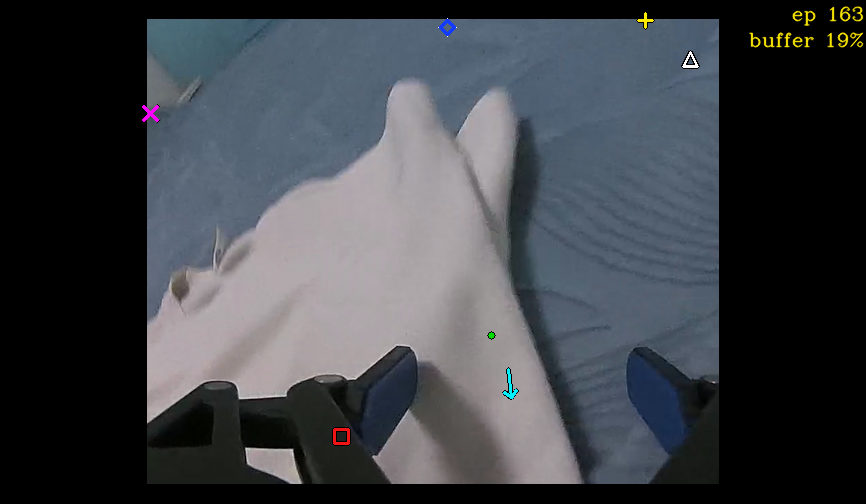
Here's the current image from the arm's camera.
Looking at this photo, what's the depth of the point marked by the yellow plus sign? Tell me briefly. Looks like 236mm.
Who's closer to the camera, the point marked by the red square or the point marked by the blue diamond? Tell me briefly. The point marked by the red square, I think.
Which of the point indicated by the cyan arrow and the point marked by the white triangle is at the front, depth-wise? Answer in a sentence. The point indicated by the cyan arrow is nearer the lens.
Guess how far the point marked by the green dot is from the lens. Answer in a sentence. I'd say 144mm.
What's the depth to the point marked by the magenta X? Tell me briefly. 1480mm from the camera.
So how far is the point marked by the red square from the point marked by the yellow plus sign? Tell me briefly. 254mm or so.
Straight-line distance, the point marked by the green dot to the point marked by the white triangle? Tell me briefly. roughly 156mm
